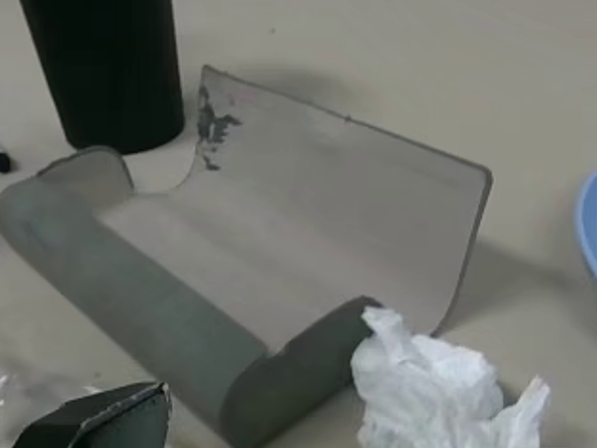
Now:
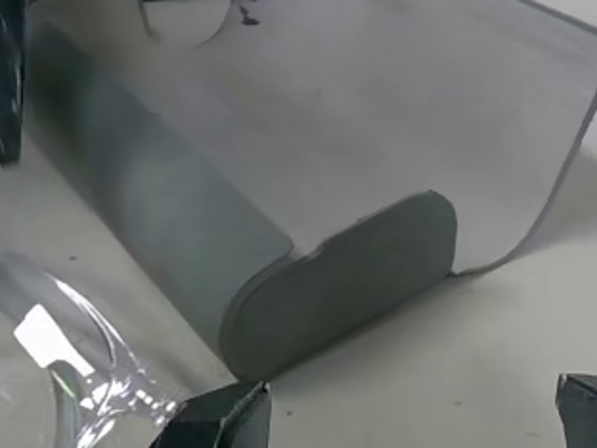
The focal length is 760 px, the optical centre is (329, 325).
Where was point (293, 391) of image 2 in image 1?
out of view
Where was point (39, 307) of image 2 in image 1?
hidden
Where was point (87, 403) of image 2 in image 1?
out of view
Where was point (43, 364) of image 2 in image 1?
out of view
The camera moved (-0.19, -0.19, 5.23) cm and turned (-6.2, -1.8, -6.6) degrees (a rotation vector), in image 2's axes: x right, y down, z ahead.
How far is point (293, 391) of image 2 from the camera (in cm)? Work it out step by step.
In image 1: out of view, so can't triangulate
Depth by eye ≈ 14.6 cm
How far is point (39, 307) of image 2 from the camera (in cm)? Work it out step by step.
In image 1: hidden, so can't triangulate
Depth by eye ≈ 16.2 cm
